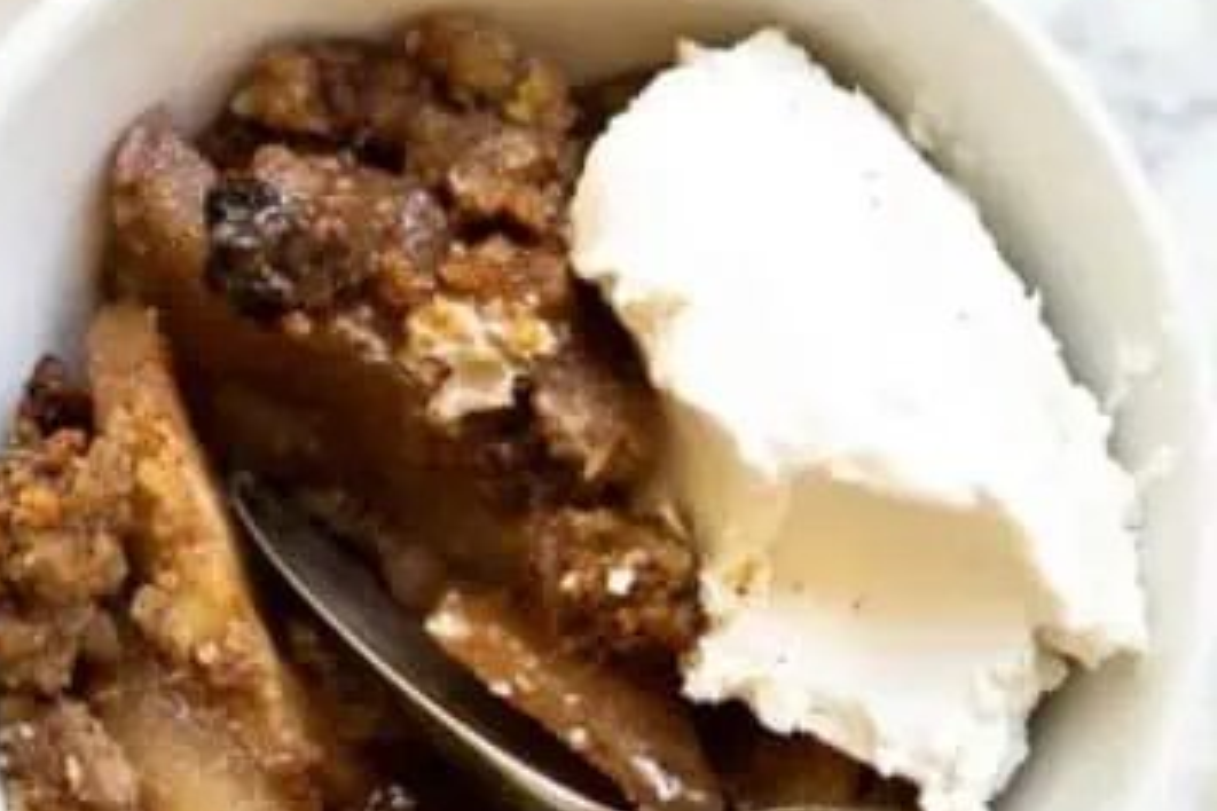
Query: distance the dessert serving at (548, 503) and pixel (259, 73)
Measure in inches. Return JSON.
Result: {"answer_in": 2.1}
Query: What's the distance between pixel (77, 39) and the vanilla ice cream scoop at (857, 424) in inches? Return JSON.
Result: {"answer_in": 3.3}
Query: How far away does the dessert serving at (548, 503) sit from the point where this was shot in inches? Return JSON.
Result: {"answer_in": 20.9}
Query: Please report the distance between the lens and pixel (259, 73). Measure in inches. Return JSON.
Result: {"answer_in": 21.6}
Query: How far off is the vanilla ice cream scoop at (857, 424) from whoever took this picture in inches? Return JSON.
Result: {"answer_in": 20.3}
Query: Estimate the true distance between pixel (1022, 503) and pixel (42, 445). Measure in inches. Return JSON.
Result: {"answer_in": 3.8}
Query: How far from the camera would you say pixel (1022, 503) is in inches? Return JSON.
Result: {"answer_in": 20.4}
Query: Say the depth of pixel (77, 39). Measure in inches. Return JSON.
Result: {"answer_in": 20.9}
